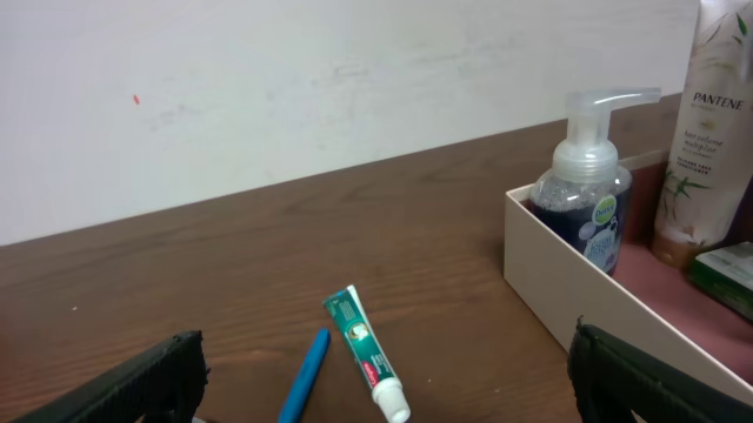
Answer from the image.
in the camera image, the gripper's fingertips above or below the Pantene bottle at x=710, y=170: Below
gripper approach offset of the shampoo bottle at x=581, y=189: 7 inches
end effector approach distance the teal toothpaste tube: 8 inches
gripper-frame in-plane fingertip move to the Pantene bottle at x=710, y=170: Right: 10 inches / down: 1 inch
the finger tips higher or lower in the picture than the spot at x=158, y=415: Higher
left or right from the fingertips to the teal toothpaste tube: Left
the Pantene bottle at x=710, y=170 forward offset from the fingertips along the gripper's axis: 8 inches
